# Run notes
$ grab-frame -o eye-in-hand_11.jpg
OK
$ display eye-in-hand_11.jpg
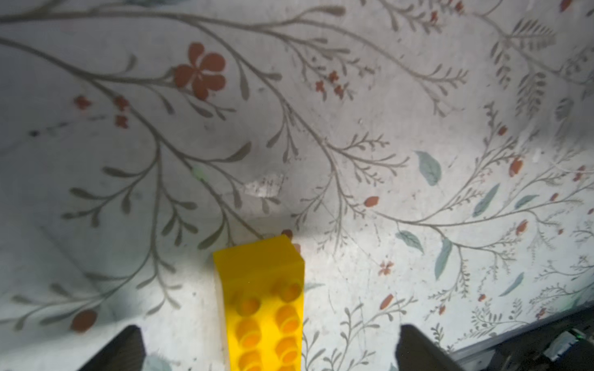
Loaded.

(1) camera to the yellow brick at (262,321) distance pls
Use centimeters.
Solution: ~10.0 centimetres.
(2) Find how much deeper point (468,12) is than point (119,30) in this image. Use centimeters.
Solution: ~5.3 centimetres.
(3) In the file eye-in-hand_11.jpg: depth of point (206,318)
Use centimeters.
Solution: ~11.4 centimetres.
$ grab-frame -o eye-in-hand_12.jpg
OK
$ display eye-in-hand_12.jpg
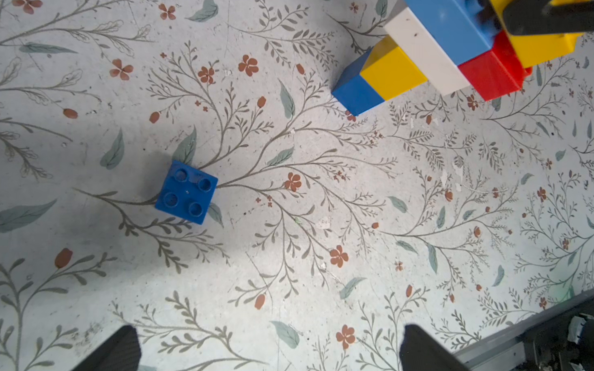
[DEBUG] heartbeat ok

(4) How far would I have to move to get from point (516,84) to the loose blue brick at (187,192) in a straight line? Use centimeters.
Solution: ~20.3 centimetres.
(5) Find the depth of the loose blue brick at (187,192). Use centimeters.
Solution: ~16.8 centimetres.
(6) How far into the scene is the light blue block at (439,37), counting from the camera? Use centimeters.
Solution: ~16.9 centimetres.
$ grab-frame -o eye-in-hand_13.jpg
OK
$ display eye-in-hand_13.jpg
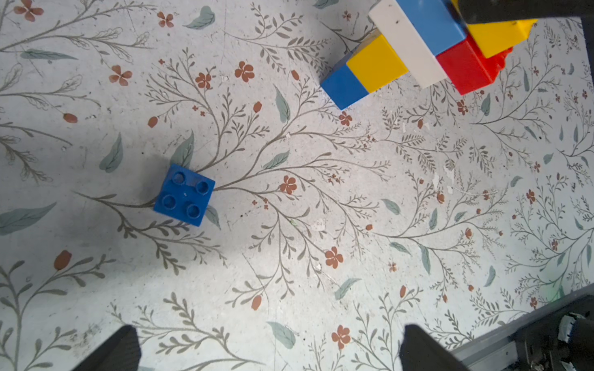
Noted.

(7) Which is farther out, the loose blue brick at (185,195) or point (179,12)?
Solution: Point (179,12).
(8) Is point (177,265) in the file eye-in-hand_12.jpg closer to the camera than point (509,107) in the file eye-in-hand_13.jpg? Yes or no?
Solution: Yes.
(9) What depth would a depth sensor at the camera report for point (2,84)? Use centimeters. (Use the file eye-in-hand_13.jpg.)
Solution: ~14.5 centimetres.
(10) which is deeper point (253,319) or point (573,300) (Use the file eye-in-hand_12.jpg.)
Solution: Point (573,300).
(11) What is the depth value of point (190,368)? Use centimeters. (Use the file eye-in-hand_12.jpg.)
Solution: ~17.9 centimetres.
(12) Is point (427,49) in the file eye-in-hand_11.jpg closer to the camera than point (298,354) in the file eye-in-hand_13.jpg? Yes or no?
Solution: Yes.
